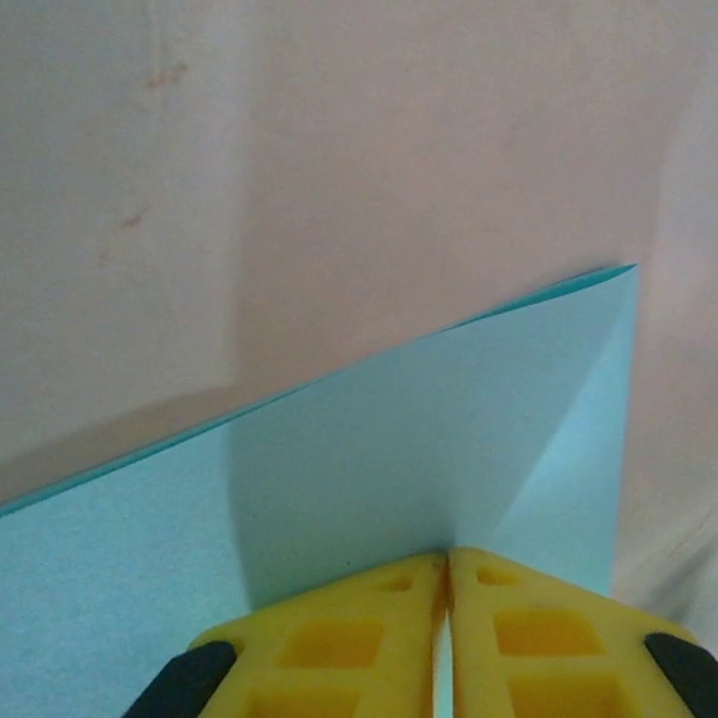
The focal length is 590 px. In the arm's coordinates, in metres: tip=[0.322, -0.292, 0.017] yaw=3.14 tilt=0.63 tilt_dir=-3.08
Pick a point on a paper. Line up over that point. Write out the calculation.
Paper: pixel (400, 465)
Going straight down, the gripper lands at: (438, 577)
Gap right in the picture ≈ -0.007 m
Gap up in the picture ≈ 0.025 m
Picture right, in the arm's axes = (cos(yaw), sin(yaw)) = (cos(3.14), sin(3.14)) = (-1.000, 0.002)
Picture up, in the arm's axes = (-sin(yaw), cos(yaw)) = (-0.002, -1.000)
Move = gap right × picture right + gap up × picture up = -0.007 × (-1.000, 0.002) + 0.025 × (-0.002, -1.000) = (0.007, -0.025) m
Target = tip + move = (0.322, -0.292) + (0.007, -0.025) = (0.329, -0.317) m
Distance to move = √(0.007² + (-0.025)²) = 0.026 m
Lined up before moving (within 0.02 m)? 0.026 ≥ 0.02, so no
